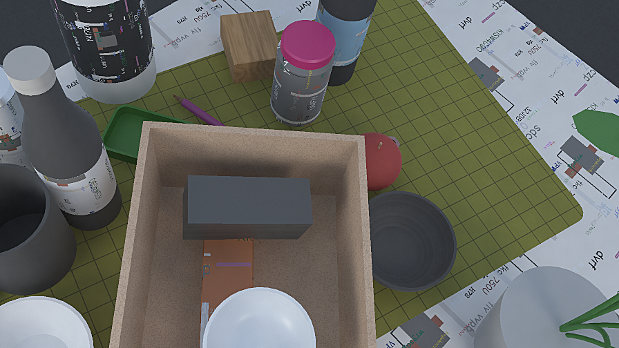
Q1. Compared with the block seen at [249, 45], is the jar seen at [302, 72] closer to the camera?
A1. yes

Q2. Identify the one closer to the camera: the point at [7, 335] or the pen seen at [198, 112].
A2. the point at [7, 335]

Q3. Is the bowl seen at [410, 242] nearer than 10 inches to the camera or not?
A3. no

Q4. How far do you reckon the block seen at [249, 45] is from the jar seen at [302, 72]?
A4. approx. 4.7 inches

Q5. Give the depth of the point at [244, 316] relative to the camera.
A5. approx. 19.0 inches

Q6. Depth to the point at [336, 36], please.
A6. approx. 24.8 inches

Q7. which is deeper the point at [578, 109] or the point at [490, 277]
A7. the point at [578, 109]

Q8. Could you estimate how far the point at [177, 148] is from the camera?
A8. approx. 21.4 inches

